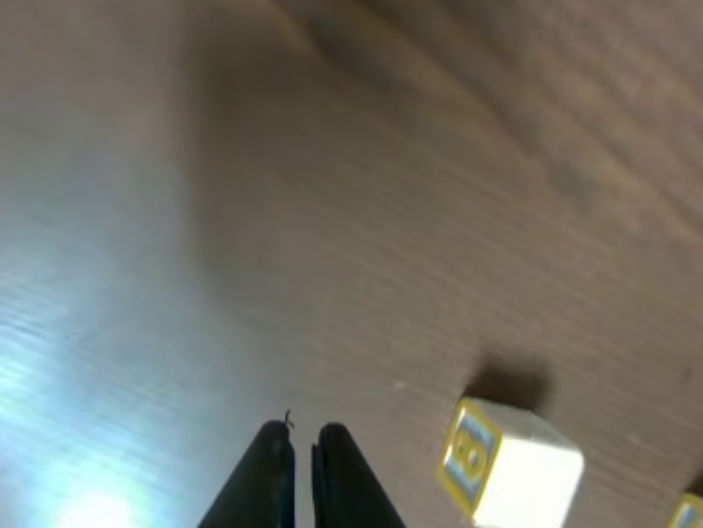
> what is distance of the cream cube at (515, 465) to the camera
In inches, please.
Roughly 7.2 inches
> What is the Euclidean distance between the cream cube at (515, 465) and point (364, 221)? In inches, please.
Roughly 3.4 inches
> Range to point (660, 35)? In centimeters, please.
Roughly 20.4 centimeters
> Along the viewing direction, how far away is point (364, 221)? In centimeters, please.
Roughly 18.7 centimeters
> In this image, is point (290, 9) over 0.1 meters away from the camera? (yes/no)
Yes
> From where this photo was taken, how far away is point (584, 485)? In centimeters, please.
Roughly 23.1 centimeters
